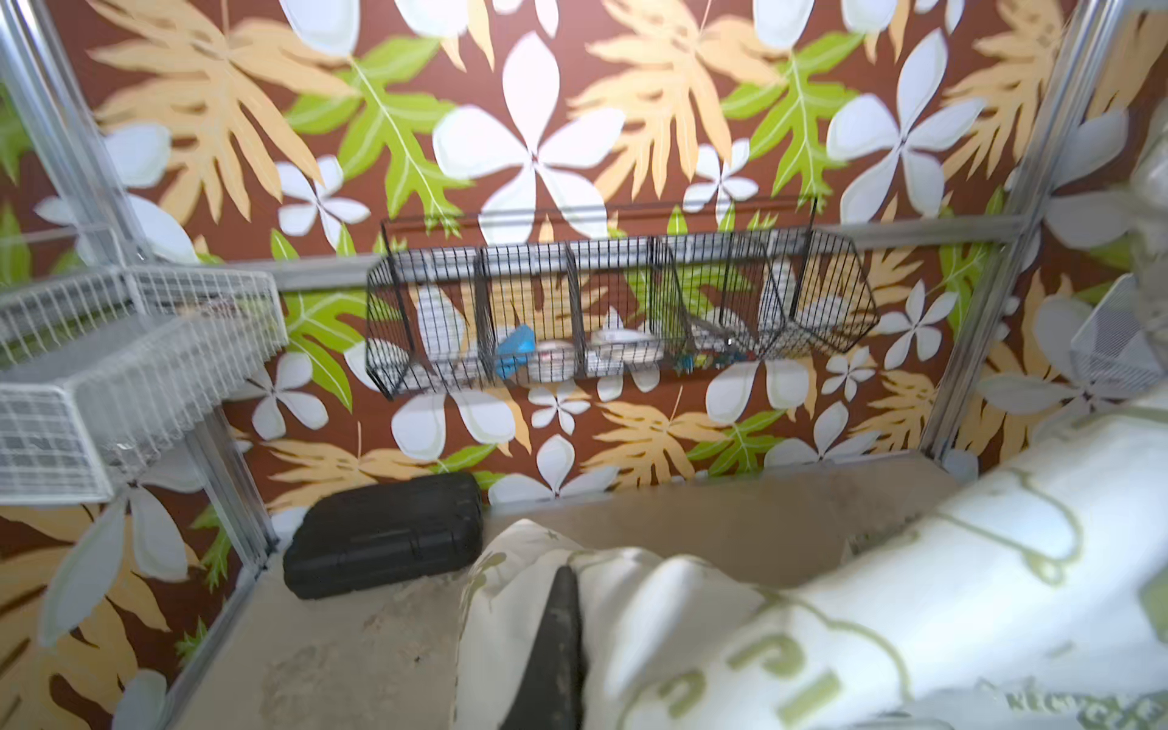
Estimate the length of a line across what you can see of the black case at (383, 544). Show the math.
True span ≈ 14.0 cm
Opposite edges: (372, 486), (391, 582)
Span in the image = √((391 - 372)² + (582 - 486)²) = 98 px
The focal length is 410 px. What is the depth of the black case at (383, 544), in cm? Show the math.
Depth = focal length · true span / span in the image = 410 · 14.0 / 98 = 58.6 cm
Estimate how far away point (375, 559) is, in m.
0.532
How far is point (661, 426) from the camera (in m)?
0.696
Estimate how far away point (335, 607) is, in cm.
53.5
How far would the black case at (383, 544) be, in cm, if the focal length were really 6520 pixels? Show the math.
Depth = focal length · true span / span in the image = 6520 · 14.0 / 98 = 931.4 cm
